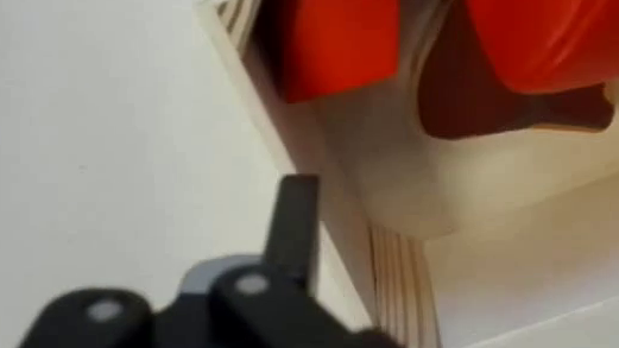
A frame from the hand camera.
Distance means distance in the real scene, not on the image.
The segment joining point (98, 125) and point (539, 16) has a length of 15.0 cm.
Seen from the camera, point (98, 125) lies at a depth of 29.1 cm.
The vector from point (389, 55) to point (545, 20) has a length of 4.3 cm.
The depth of point (133, 12) is 27.1 cm.
Of point (539, 16) and point (48, 92), the shallower in depth is point (539, 16).
